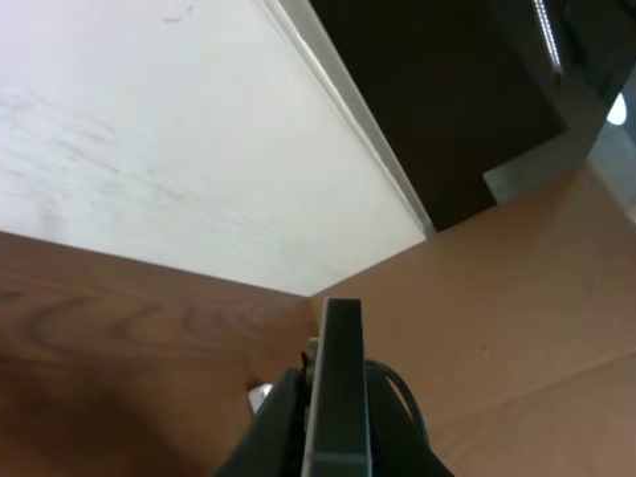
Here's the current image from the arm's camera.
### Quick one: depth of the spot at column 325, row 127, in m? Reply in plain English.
Measured from the camera, the spot at column 325, row 127 is 0.495 m away.

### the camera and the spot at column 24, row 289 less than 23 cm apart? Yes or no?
No.

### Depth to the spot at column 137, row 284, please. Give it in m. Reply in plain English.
The spot at column 137, row 284 lies at roughly 0.599 m from the camera.

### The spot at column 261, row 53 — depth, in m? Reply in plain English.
The estimated depth of the spot at column 261, row 53 from the camera is 0.362 m.

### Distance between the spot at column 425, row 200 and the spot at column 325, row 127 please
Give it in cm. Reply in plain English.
Taking depth into account, the spot at column 425, row 200 and the spot at column 325, row 127 are 51.3 cm apart.

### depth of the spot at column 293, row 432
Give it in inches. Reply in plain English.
The spot at column 293, row 432 is at a depth of 2.7 in.

